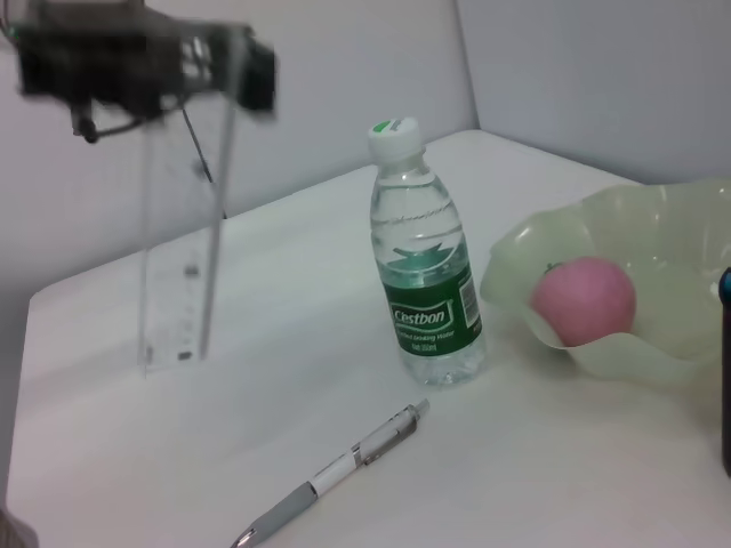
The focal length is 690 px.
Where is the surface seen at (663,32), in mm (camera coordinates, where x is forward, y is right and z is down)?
(587, 243, -204)

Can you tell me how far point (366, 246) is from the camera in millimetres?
701

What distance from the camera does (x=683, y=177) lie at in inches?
24.74

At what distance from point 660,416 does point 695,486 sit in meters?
0.05

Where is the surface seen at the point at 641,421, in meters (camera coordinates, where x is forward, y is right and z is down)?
(0.399, 0.153, 0.084)

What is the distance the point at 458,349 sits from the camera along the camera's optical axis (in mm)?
453

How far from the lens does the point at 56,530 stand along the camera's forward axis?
1.443 feet

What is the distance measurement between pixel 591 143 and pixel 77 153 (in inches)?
22.33

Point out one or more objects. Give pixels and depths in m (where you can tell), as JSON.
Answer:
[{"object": "peach", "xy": [581, 300], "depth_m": 0.434}, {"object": "upright bottle", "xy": [426, 257], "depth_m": 0.424}, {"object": "fruit plate", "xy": [640, 297]}]

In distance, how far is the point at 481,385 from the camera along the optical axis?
0.46 meters

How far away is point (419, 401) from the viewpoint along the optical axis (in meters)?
0.46

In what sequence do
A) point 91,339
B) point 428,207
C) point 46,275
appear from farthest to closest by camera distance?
point 46,275 → point 91,339 → point 428,207

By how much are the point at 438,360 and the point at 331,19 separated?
1.767 ft

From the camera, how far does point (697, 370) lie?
1.219 ft

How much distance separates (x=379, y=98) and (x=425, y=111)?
0.224 feet

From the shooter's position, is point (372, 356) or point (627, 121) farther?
point (627, 121)

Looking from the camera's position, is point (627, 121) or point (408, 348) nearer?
point (408, 348)

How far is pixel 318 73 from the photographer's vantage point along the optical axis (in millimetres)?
862
